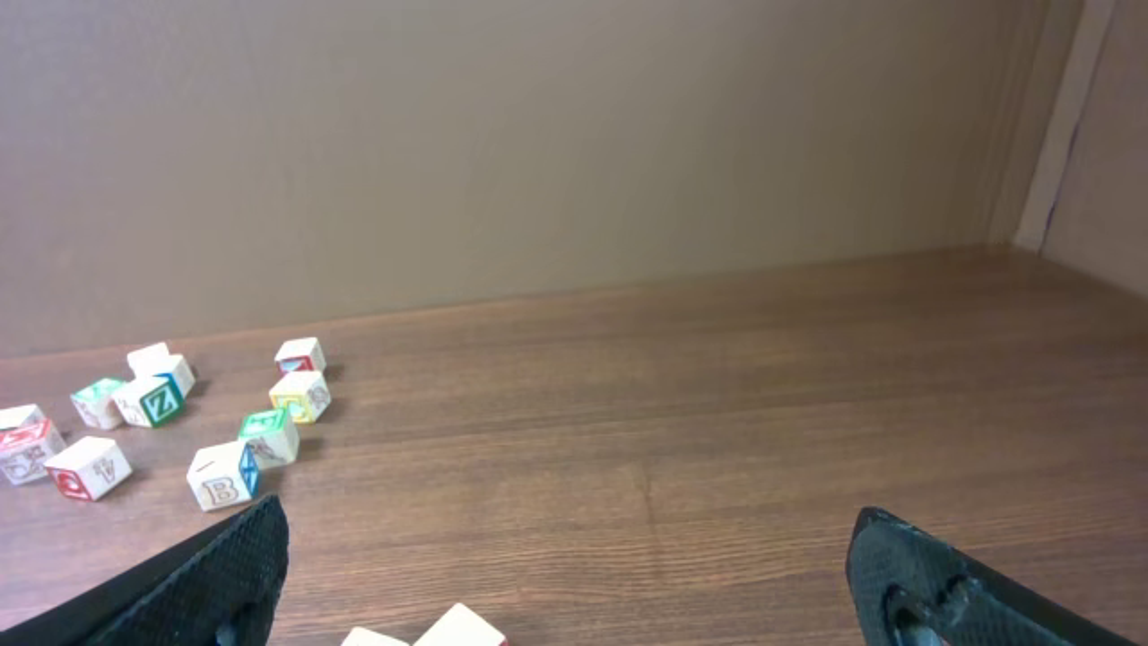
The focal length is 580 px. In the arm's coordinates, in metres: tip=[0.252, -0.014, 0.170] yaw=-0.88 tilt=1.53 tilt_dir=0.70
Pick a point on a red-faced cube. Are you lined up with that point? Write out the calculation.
Red-faced cube: at (90, 467)
Spot straight below the gripper: below the picture
Error right in the picture ≈ -0.342 m
Error up in the picture ≈ 0.232 m
Picture right, in the arm's axes = (cos(yaw), sin(yaw)) = (cos(-0.88), sin(-0.88)) = (0.637, -0.771)
Picture up, in the arm's axes = (-sin(yaw), cos(yaw)) = (0.771, 0.637)
Move = error right * picture right + error up * picture up = -0.342 * (0.637, -0.771) + 0.232 * (0.771, 0.637) = (-0.039, 0.411) m
Target = tip + move = (0.252, -0.014) + (-0.039, 0.411) = (0.213, 0.397) m
Length of the move = sqrt((-0.039)^2 + 0.411^2) = 0.413 m
Lined up (within 0.02 m)? 0.413 >= 0.02, so no
